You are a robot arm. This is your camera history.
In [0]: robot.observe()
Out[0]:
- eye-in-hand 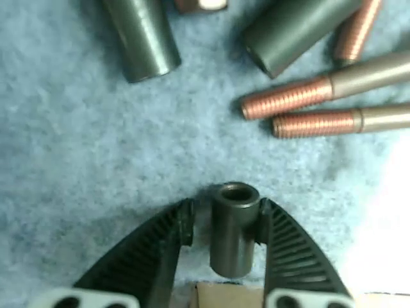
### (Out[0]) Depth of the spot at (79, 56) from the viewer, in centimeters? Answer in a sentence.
The spot at (79, 56) has a depth from the camera of 8.8 centimetres.

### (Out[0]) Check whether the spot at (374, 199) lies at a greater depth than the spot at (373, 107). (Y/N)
Y

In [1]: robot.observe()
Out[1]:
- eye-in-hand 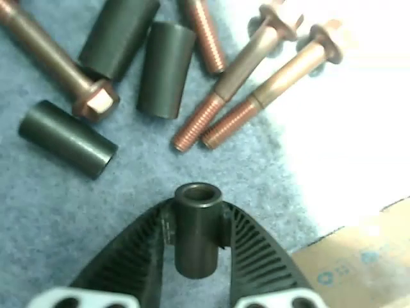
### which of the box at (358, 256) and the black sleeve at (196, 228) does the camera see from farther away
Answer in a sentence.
Of the box at (358, 256) and the black sleeve at (196, 228), the one farther from the camera is the box.

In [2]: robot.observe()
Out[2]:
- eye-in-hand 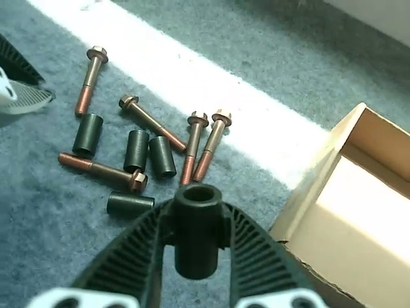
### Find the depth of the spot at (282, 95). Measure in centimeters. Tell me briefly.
The spot at (282, 95) is at a depth of 31.4 centimetres.

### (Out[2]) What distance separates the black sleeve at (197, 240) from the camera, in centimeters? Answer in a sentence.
The distance between the camera and the black sleeve at (197, 240) comes out to 11.3 centimetres.

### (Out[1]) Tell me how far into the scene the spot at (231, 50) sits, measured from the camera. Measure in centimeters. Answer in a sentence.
As far as I can tell, the spot at (231, 50) is 12.7 centimetres from the camera.

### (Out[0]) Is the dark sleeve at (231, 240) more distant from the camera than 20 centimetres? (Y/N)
N

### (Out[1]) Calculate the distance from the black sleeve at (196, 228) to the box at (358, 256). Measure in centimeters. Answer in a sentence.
The black sleeve at (196, 228) and the box at (358, 256) are 8.0 centimetres apart.

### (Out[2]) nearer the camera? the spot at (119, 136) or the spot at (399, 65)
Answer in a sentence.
Comparing the spot at (119, 136) with the spot at (399, 65), the nearer to the camera is the spot at (119, 136).

